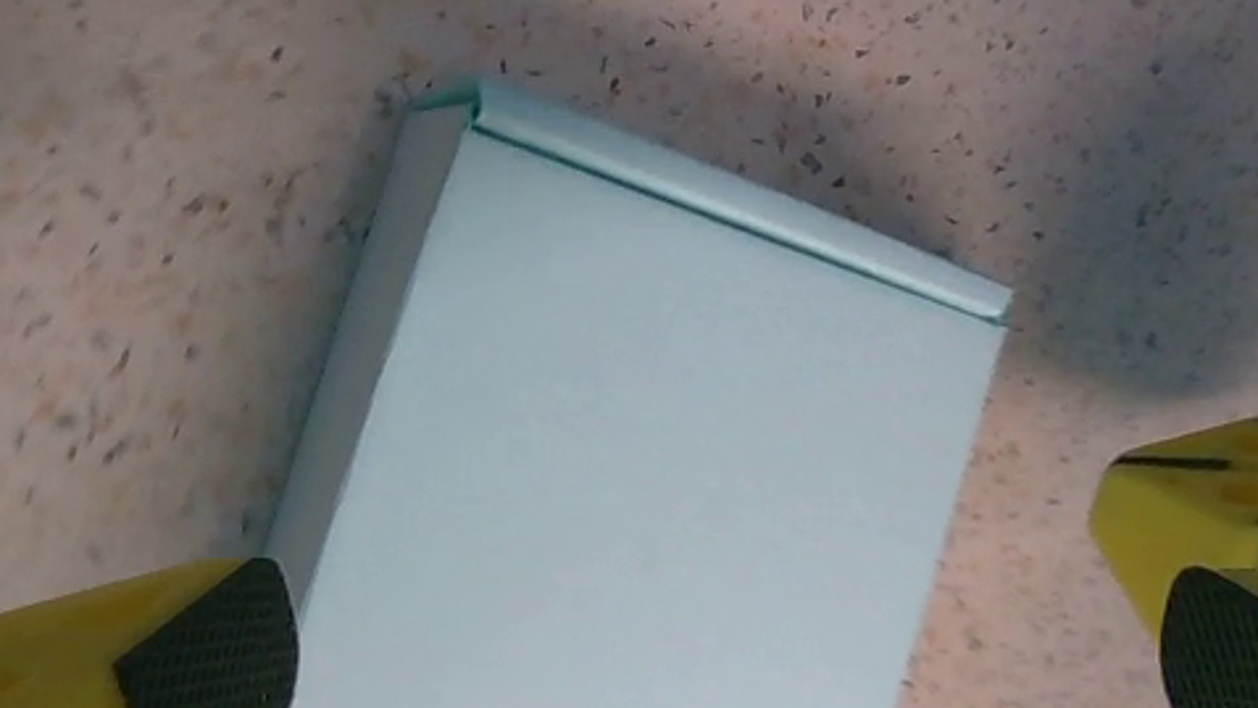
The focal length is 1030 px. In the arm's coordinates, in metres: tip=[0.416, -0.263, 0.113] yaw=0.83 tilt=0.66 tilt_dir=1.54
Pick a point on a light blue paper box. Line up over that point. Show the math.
Light blue paper box: pixel (609, 525)
Going straight down, the gripper lands at: (525, 462)
Gap right in the picture ≈ 0.013 m
Gap up in the picture ≈ -0.011 m
Picture right, in the arm's axes = (cos(yaw), sin(yaw)) = (cos(0.83), sin(0.83)) = (0.675, 0.738)
Picture up, in the arm's axes = (-sin(yaw), cos(yaw)) = (-0.738, 0.675)
Move = gap right × picture right + gap up × picture up = 0.013 × (0.675, 0.738) + (-0.011) × (-0.738, 0.675) = (0.017, 0.002) m
Target = tip + move = (0.416, -0.263) + (0.017, 0.002) = (0.433, -0.261) m
Distance to move = √(0.017² + 0.002²) = 0.017 m
Lined up before the move (within 0.02 m)? 0.017 < 0.02, so yes
